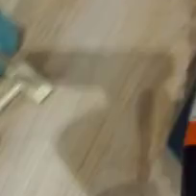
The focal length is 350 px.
Q1. what depth is point (120, 175) at
A1. roughly 34.1 centimetres

Q2. Checking: how far is point (15, 105) from my camera right now?
A2. roughly 34.9 centimetres

Q3. Estimate depth: point (31, 22).
A3. roughly 35.6 centimetres

Q4. Find the distance between point (180, 52) and the camera.
A4. roughly 35.2 centimetres

